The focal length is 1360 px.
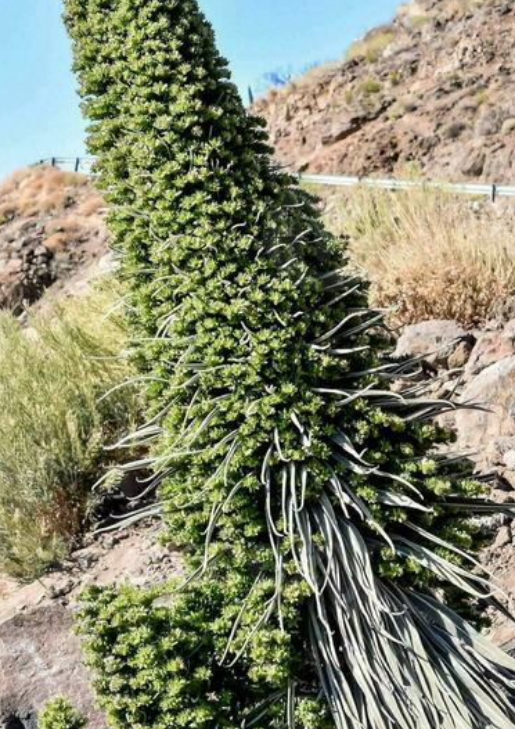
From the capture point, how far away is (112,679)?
3.88 m

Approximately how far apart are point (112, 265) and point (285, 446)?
3.21 ft

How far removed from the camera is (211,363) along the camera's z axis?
4078 mm

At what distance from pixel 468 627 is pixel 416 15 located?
21991 mm

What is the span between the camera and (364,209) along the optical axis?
10574mm

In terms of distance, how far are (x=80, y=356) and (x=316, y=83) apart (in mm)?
15225

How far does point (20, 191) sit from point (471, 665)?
71.6 ft

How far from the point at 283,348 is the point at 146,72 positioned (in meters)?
0.98

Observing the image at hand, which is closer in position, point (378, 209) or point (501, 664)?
point (501, 664)

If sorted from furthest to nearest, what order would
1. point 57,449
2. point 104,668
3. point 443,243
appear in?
point 443,243, point 57,449, point 104,668

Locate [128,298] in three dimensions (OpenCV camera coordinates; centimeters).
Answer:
(-41, -21, 433)

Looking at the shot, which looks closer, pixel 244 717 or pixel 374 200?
pixel 244 717

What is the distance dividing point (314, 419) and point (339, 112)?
16674 mm

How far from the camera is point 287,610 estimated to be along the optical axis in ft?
13.1

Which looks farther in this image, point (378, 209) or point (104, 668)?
point (378, 209)

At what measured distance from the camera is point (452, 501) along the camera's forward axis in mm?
4326

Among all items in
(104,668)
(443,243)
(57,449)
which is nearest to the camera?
(104,668)

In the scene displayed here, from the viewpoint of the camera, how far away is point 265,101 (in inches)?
945

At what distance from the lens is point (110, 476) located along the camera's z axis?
14.9ft

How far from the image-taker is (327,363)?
4.10 meters

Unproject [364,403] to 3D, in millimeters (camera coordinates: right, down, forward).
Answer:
(327, 119, 4169)

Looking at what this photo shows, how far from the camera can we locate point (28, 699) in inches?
235

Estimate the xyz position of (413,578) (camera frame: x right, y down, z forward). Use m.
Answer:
(0.46, 0.64, 4.13)
